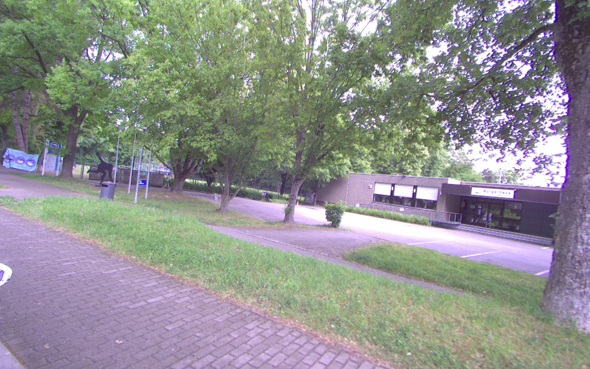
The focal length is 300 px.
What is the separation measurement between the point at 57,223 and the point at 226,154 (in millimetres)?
9219

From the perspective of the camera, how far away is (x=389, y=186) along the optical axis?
32795mm

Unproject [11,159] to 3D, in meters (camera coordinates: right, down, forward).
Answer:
(-27.95, -3.12, 29.78)

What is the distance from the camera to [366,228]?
19.9 m

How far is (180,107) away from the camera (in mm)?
13478

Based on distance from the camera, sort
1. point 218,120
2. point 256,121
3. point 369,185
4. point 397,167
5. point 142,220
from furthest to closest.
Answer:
point 397,167 > point 369,185 > point 256,121 > point 218,120 > point 142,220

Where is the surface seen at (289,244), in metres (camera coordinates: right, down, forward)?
(-0.26, 1.86, 11.32)

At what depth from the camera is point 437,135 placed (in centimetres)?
890

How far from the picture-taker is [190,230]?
6544mm

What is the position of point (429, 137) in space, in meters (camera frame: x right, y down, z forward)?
(4.40, -1.74, 10.01)

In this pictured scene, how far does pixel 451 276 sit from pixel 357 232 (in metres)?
8.98

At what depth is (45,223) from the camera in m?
6.20

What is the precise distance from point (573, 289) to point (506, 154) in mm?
6727

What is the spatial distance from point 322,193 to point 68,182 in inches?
1084

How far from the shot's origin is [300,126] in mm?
13842

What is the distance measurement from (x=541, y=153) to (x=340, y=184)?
29.9 metres

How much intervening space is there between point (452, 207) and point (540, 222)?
655cm

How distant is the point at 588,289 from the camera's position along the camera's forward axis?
3535mm

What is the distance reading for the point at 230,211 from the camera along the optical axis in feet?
61.9

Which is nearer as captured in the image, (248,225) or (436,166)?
(248,225)

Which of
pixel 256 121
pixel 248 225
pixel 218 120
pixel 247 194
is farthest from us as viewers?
pixel 247 194

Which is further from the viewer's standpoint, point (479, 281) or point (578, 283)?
point (479, 281)

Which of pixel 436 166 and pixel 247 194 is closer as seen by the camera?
pixel 247 194
